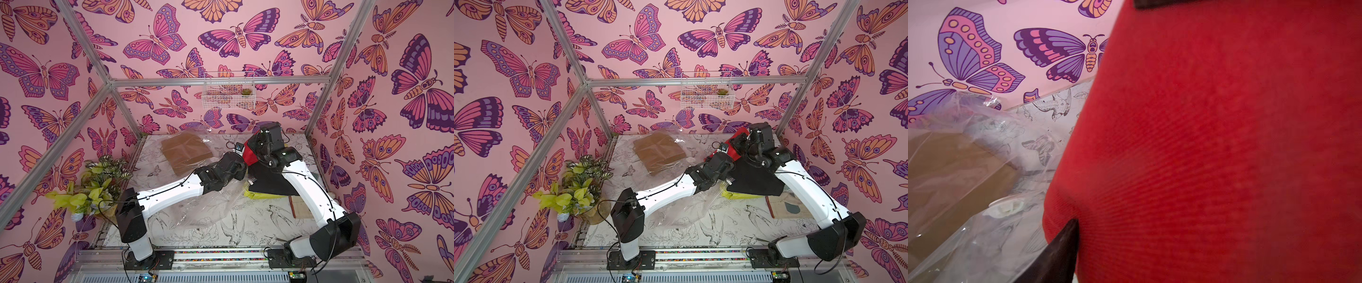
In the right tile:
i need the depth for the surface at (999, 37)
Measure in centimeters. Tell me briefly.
Close to 34.2 cm.
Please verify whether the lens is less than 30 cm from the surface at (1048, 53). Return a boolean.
false
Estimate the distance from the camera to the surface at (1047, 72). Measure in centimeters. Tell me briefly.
I'd estimate 44.1 cm.
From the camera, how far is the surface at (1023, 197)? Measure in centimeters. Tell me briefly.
Roughly 32.3 cm.
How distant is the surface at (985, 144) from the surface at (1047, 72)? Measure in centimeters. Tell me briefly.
I get 23.1 cm.
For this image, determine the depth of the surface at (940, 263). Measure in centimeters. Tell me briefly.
About 27.2 cm.
